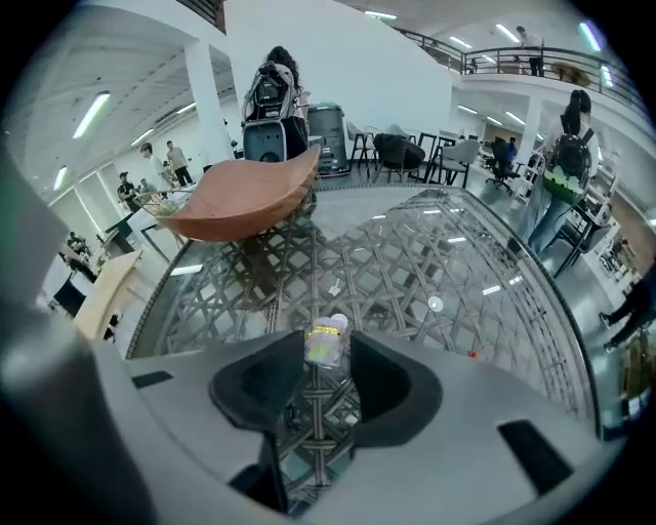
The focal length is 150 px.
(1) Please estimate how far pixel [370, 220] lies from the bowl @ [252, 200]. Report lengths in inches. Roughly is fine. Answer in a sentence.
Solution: They're about 9 inches apart.
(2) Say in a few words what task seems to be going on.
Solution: Picking up a small object from a table
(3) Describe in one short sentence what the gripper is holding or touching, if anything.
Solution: The gripper's jaws are around a small, pale, translucent object with yellow markings.
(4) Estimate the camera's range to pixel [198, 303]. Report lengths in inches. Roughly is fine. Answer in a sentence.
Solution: It's about 7 inches away.
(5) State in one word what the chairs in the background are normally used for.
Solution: Sitting
